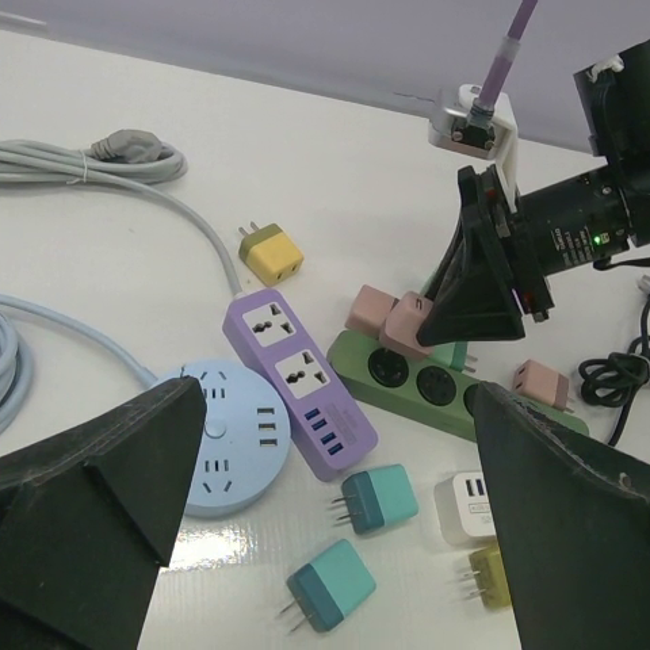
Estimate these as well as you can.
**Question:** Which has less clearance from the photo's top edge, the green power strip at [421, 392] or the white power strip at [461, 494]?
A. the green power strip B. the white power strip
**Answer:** A

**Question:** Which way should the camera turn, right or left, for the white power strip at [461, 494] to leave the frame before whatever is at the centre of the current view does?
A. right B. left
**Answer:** B

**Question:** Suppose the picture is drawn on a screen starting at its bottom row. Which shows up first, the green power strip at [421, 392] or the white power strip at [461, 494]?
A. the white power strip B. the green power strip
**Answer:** A

